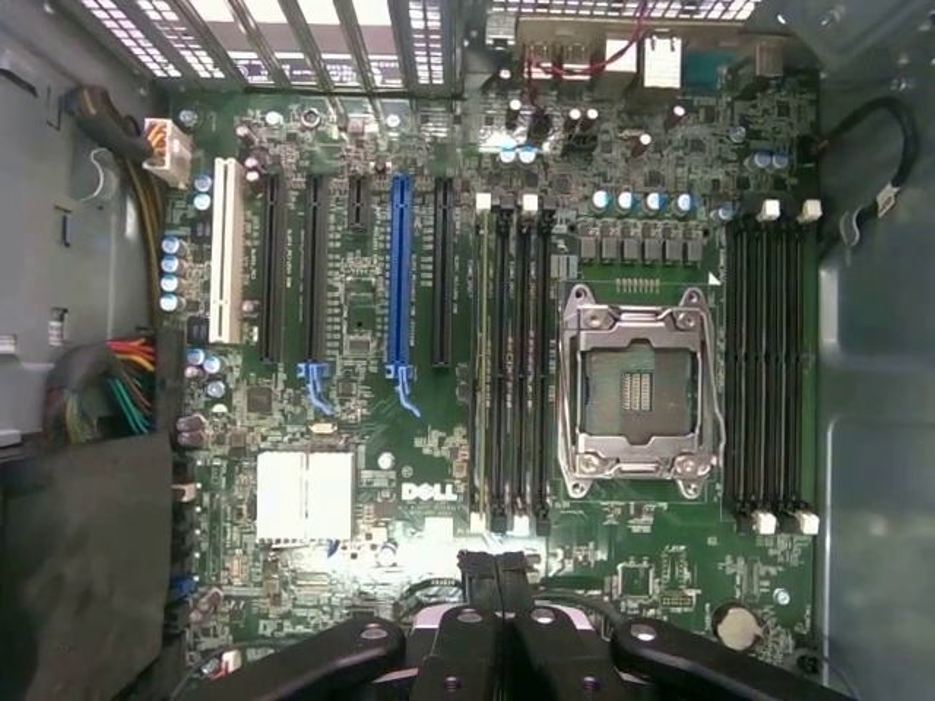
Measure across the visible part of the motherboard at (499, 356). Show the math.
Physical size: about 30.2 cm
Edges: (188, 355), (811, 358)
Apparent size = sqrt((811 - 188)^2 + (358 - 355)^2) = 623 px
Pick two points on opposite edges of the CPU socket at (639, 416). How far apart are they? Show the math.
Physical size: about 8.2 cm
Edges: (639, 477), (641, 306)
Apparent size = sqrt((641 - 639)^2 + (477 - 306)^2) = 171 px
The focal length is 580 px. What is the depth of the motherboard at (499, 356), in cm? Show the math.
Depth = focal length * physical size / apparent size = 580 * 30.2 / 623 = 28.1 cm
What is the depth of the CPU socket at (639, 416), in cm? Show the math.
Depth = focal length * physical size / apparent size = 580 * 8.2 / 171 = 27.8 cm
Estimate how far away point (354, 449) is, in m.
0.28
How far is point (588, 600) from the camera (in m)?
0.28
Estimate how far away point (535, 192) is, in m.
0.28
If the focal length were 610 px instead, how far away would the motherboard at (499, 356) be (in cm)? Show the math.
Depth = focal length * physical size / apparent size = 610 * 30.2 / 623 = 29.6 cm
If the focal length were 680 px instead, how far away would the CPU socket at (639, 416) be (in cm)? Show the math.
Depth = focal length * physical size / apparent size = 680 * 8.2 / 171 = 32.6 cm
